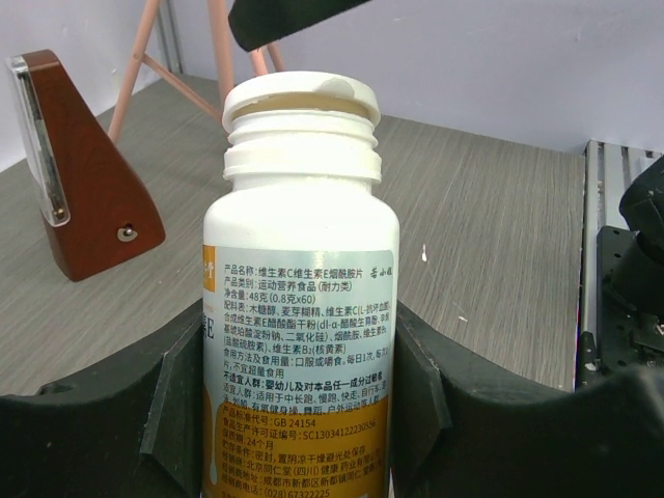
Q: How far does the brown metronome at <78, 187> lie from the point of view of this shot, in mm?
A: ~393 millimeters
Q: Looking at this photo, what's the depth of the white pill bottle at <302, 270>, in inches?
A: ~3.7 inches
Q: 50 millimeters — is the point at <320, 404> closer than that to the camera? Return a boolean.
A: false
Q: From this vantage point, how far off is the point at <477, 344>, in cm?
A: ~39.8 centimeters
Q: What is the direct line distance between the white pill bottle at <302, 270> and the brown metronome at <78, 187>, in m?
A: ~0.380 meters
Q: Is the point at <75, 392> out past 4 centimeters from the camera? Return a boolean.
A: true
